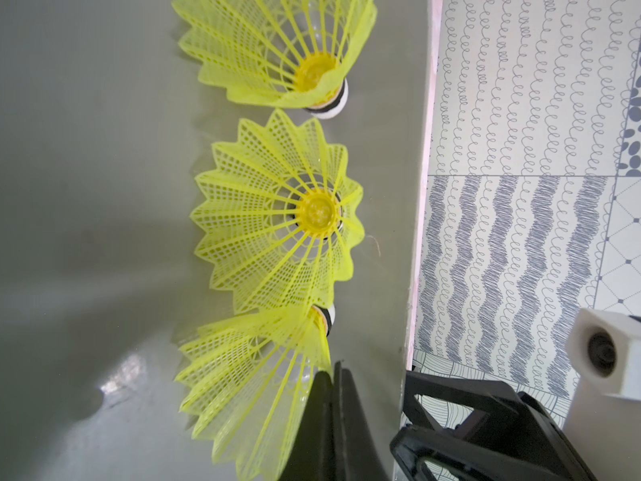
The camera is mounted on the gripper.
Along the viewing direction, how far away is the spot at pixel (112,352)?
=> I'd estimate 3.3 inches.
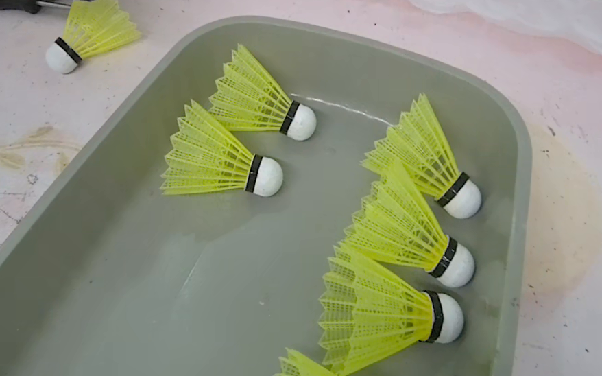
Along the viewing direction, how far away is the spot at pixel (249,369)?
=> I'd estimate 10.8 inches.
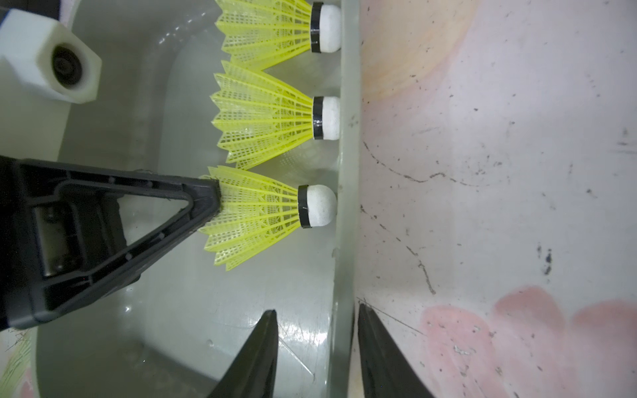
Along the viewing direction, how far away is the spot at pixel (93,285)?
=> I'd estimate 3.9 inches.
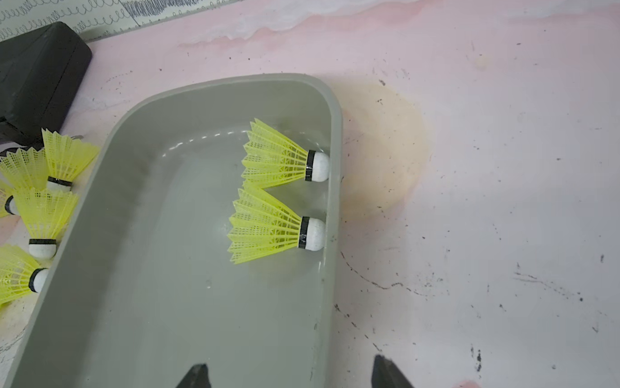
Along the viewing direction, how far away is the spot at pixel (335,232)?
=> I'd estimate 7.9 inches.
